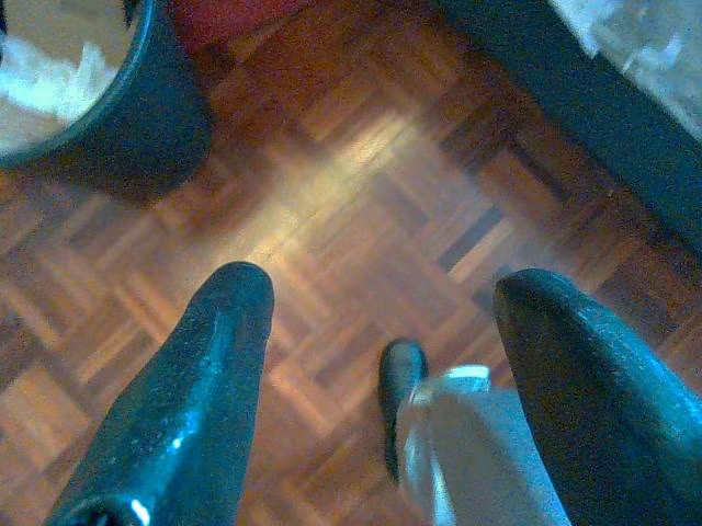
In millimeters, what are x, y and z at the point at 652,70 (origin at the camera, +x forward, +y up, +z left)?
(468, 206, -322)

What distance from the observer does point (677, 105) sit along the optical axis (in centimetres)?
47.5

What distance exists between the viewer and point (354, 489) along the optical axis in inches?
24.63

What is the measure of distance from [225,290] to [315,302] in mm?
570

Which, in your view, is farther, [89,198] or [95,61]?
[89,198]

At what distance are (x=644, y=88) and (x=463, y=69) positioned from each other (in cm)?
26.4

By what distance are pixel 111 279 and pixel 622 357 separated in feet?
2.288

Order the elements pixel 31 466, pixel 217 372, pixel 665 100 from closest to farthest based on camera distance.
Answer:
1. pixel 217 372
2. pixel 665 100
3. pixel 31 466

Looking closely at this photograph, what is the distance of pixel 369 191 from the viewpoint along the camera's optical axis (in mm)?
661

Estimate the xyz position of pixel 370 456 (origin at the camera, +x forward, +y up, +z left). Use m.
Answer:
(0.632, -0.277, -0.026)

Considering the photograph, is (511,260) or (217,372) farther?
(511,260)

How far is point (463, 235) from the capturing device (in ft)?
2.162

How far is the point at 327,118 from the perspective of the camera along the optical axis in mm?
667

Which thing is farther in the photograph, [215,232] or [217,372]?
[215,232]

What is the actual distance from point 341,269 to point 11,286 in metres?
0.477

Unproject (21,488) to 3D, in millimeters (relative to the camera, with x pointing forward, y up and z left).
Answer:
(613, -312, 457)

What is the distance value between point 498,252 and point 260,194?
36.3cm

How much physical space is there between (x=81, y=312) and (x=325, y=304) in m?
0.352

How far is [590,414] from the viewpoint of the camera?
6.6 cm

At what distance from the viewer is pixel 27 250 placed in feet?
2.108

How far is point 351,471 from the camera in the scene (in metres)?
0.630

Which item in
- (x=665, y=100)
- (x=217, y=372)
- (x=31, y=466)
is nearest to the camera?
(x=217, y=372)

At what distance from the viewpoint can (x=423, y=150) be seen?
0.666 m
